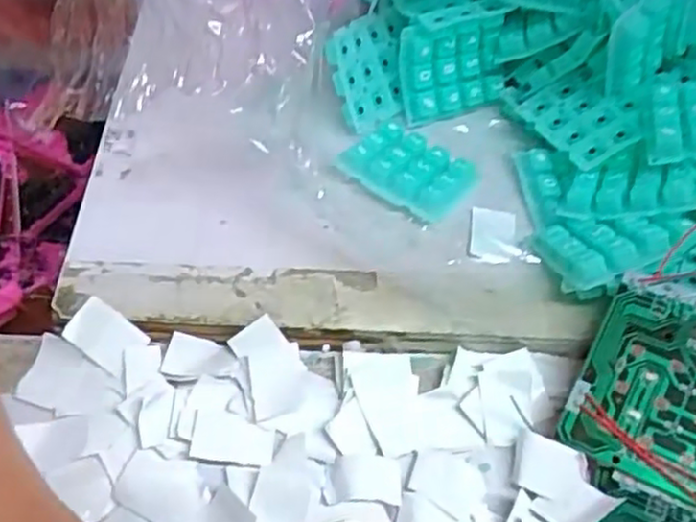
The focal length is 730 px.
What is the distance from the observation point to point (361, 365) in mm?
297

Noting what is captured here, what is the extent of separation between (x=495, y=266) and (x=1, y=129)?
831 mm

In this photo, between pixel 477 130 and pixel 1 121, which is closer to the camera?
pixel 477 130

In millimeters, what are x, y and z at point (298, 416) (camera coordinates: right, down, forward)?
(-19, 60, 285)

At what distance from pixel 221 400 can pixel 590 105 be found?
218 millimetres

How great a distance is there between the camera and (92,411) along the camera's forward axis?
284mm

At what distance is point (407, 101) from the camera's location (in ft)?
1.218

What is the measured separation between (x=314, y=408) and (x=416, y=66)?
0.178 meters

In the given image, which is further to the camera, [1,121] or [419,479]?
[1,121]

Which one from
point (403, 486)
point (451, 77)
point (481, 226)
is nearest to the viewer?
point (403, 486)

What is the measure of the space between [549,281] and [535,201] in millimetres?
44

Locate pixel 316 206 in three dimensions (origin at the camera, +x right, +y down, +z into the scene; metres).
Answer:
(-0.014, -0.025, 0.333)

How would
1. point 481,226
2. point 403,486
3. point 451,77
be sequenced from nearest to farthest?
point 403,486 < point 481,226 < point 451,77

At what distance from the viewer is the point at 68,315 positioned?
0.974ft

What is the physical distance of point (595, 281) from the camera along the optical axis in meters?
0.294

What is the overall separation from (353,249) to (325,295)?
0.028 meters

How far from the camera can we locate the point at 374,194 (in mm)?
341

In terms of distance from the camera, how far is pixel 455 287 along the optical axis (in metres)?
0.318

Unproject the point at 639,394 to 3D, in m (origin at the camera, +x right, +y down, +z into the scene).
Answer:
(0.108, 0.049, 0.272)

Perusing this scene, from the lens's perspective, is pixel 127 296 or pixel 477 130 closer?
pixel 127 296

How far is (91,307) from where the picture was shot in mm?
296

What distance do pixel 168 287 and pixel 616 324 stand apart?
182mm

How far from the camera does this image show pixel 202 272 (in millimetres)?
313
